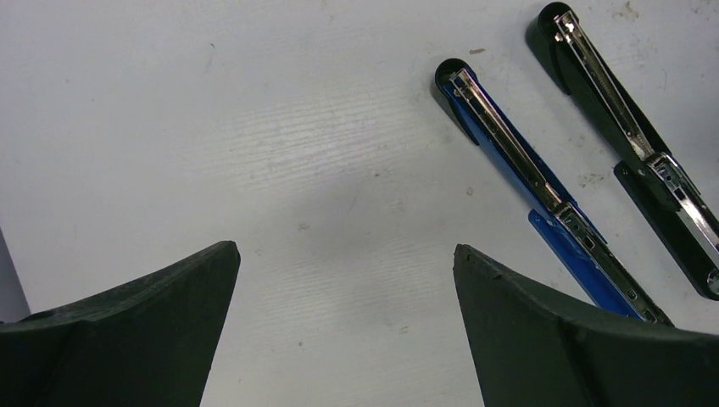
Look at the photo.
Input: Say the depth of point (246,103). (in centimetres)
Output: Maybe 28.2cm.
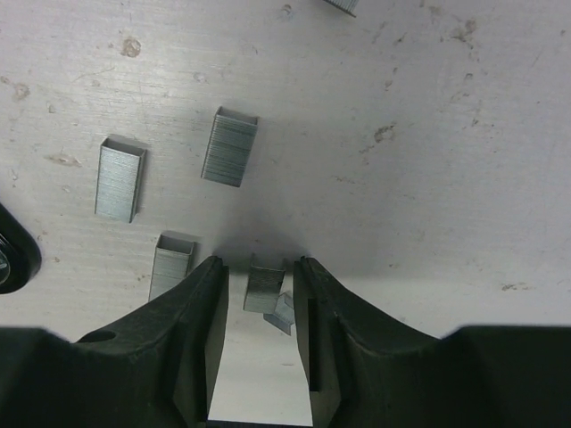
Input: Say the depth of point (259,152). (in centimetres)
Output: Maybe 12.3cm.
